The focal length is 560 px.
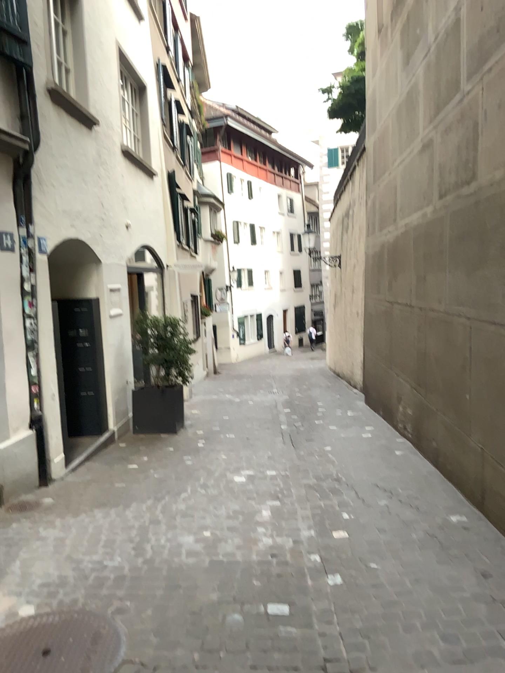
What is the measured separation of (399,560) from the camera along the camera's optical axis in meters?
3.35

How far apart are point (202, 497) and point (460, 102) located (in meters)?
3.67

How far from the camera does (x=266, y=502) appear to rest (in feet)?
14.7

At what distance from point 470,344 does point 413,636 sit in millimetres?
2229

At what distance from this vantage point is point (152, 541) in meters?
3.74

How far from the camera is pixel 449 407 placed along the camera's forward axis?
4637mm

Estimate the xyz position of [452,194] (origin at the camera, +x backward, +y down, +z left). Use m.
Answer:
(-4.41, -1.10, -1.56)

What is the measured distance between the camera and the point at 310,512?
13.8 ft

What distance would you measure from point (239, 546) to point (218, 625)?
91cm

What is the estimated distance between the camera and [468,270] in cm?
415

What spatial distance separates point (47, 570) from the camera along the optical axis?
334 cm

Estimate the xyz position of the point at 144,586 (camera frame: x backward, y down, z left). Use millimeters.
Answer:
(-3125, 1403, 607)

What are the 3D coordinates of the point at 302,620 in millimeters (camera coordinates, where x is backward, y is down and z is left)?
(-2754, 1404, -240)

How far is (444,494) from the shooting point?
14.5 ft

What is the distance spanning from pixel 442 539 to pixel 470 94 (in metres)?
3.06

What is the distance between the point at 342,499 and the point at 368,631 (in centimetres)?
184

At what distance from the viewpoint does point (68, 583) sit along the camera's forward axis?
3.17 metres
